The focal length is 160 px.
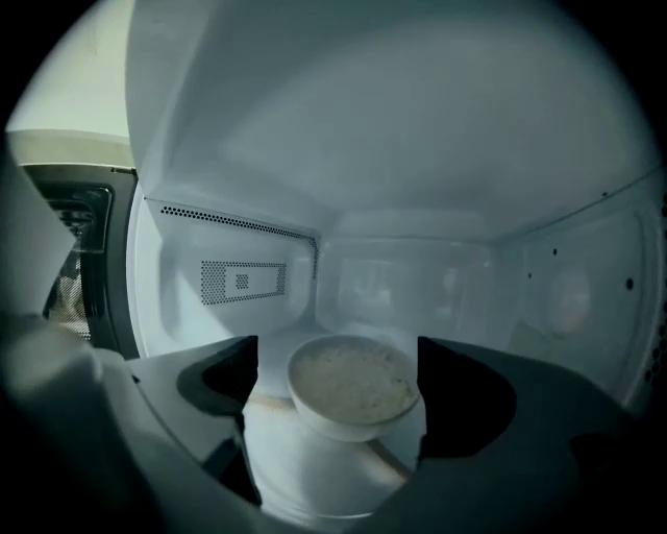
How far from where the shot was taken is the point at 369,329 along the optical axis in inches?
10.05

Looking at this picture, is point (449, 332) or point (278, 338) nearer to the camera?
point (449, 332)

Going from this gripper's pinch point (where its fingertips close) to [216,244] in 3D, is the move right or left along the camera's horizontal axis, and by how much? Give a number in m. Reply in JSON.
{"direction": "left", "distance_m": 0.131}

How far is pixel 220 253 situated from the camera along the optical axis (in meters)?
0.168

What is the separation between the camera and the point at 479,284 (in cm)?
16.5

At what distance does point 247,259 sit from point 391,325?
0.782 ft

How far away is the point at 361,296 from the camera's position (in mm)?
262

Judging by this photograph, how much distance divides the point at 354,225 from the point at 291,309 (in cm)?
17.8

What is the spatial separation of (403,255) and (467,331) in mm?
145

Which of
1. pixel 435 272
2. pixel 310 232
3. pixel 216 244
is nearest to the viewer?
pixel 216 244

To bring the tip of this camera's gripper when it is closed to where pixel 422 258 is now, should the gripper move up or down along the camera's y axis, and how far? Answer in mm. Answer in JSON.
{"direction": "up", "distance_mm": 65}

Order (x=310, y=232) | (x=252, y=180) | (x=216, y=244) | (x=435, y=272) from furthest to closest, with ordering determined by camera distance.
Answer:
(x=310, y=232), (x=435, y=272), (x=216, y=244), (x=252, y=180)

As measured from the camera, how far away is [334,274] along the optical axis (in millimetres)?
288

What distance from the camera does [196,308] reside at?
0.149 metres

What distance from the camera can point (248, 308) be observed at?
0.687 feet

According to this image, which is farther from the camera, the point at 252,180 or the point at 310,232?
the point at 310,232

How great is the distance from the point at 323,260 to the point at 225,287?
0.565ft

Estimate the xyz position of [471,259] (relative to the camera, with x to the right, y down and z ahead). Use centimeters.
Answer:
(18.3, -1.0, 17.1)

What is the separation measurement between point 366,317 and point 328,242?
15.0 centimetres

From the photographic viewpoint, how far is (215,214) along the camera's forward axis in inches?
5.46

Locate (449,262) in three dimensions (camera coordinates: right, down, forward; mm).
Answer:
(158, -6, 188)

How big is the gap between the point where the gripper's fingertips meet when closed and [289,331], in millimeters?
178

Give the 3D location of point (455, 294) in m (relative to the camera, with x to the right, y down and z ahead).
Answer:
(0.168, 0.039, 0.184)

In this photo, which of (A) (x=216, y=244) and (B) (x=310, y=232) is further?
(B) (x=310, y=232)

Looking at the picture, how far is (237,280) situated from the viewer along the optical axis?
19.4 cm

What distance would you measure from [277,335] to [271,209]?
7.56 inches

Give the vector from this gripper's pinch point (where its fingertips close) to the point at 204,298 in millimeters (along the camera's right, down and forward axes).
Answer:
(-152, -13, 54)
